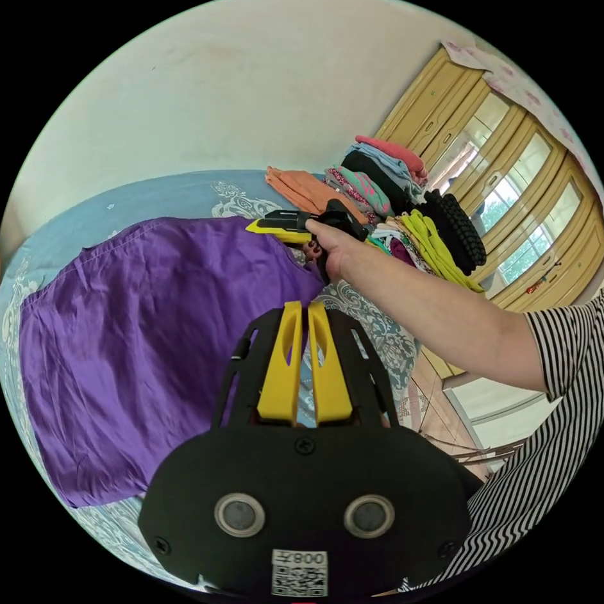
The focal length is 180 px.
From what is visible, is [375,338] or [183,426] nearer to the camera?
[183,426]

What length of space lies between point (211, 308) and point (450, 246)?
3.633 feet

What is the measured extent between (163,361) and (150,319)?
0.097 metres

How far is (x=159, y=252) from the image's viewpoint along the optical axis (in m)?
0.367

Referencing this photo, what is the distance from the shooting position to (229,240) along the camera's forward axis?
0.498 meters

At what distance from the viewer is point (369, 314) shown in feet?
2.012

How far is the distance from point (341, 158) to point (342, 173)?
41.1cm

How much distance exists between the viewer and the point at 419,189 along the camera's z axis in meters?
0.938

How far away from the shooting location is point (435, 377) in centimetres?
174.1

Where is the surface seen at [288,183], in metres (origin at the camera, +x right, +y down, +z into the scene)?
(-0.074, -0.623, 0.835)

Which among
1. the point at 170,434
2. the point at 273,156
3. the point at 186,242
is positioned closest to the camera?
the point at 170,434

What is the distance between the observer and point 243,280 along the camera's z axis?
0.447 m

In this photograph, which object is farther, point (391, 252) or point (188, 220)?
point (391, 252)

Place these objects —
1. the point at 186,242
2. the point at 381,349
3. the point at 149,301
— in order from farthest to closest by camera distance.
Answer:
the point at 381,349 → the point at 186,242 → the point at 149,301

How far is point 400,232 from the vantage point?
64.4 centimetres

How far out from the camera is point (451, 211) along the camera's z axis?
731mm

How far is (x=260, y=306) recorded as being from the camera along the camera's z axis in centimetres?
42.1

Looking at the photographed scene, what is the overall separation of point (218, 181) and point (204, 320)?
29.55 inches

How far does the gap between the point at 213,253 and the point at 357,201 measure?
1.029 meters

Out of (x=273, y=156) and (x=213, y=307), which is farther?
(x=273, y=156)

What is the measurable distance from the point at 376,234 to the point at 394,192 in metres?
0.536

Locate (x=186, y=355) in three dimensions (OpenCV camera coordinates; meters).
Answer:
(-0.214, 0.096, 0.283)

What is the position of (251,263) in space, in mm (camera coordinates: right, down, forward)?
(-140, -107, 486)
